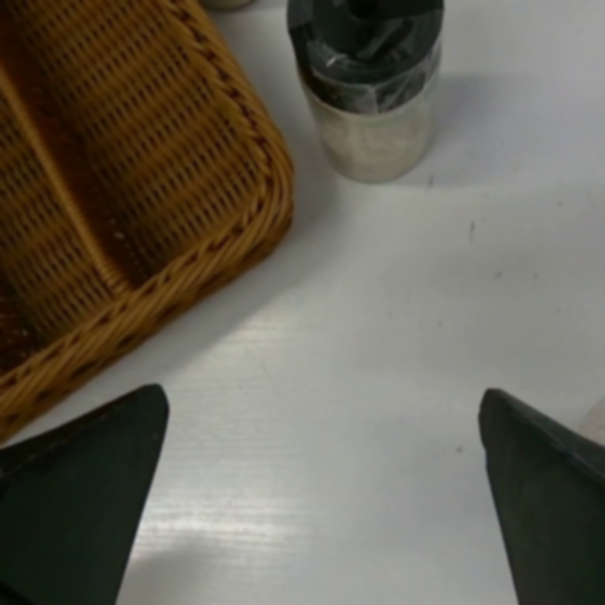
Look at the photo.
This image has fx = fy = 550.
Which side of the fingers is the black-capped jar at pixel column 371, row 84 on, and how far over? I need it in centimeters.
Right 1.6cm.
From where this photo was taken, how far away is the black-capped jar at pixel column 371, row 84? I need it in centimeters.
About 21.0cm.
